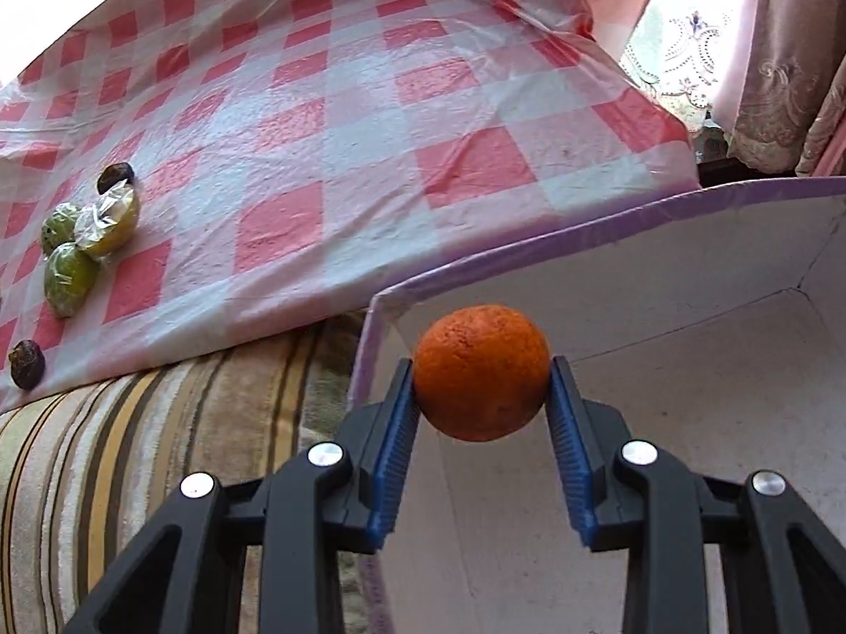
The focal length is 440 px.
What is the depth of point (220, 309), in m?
0.193
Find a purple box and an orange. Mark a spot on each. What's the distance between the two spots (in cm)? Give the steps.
Purple box: at (701, 237), depth ≈ 21.8 cm
Orange: at (481, 381), depth ≈ 10.3 cm
Difference in the image plane ≈ 12.6 cm
Depth difference = 21.8 - 10.3 = 11.5 cm
Distance = √(difference in the image plane² + depth difference²) = √(12.6² + 11.5²) = 17.1 cm
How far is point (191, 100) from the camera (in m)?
0.388
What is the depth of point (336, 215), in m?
0.227
